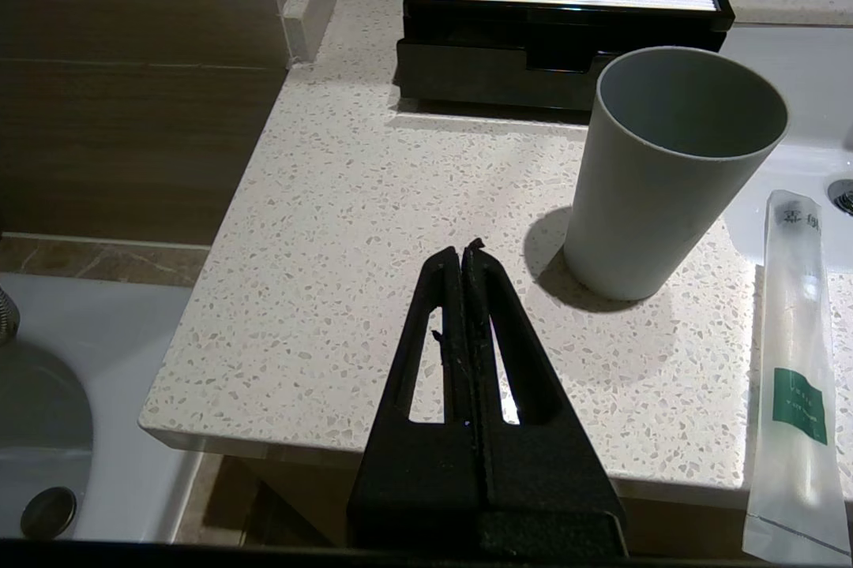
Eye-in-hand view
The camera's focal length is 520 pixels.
> What's the grasp width for the grey cup?
75 millimetres.
> The grey cup from the green label, distance?
123 millimetres.
> What's the depth of the green label in this frame?
243 millimetres.
